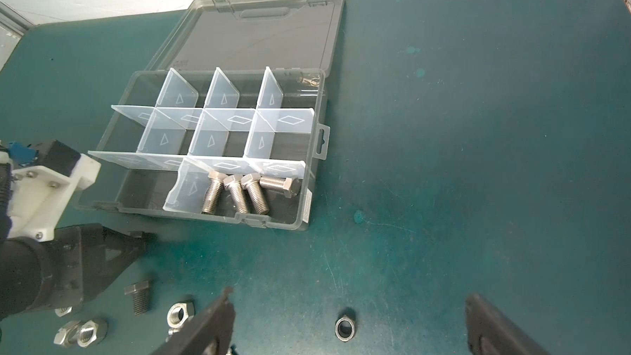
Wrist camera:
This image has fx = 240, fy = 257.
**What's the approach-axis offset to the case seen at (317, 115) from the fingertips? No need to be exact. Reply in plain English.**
The along-axis distance from the fingertips to the case seen at (317, 115) works out to 0.23 meters.

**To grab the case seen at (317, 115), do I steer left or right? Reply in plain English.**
The side of the gripper that the case seen at (317, 115) is on is the left.

